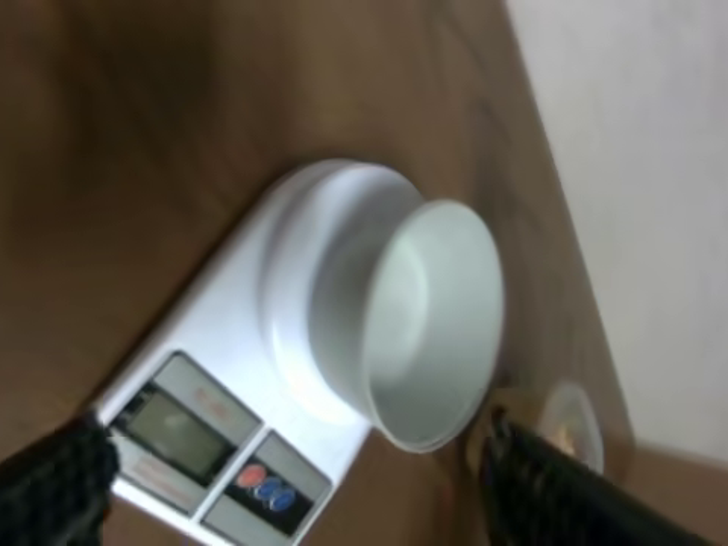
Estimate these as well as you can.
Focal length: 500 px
### To lose sight of the red button at (252, 475) as quickly as possible by panning, which way should the camera go, right or left?
right

### For someone facing the lens head-on, which arm, right or left, could reach the red button at (252, 475) without crossing their body?
right

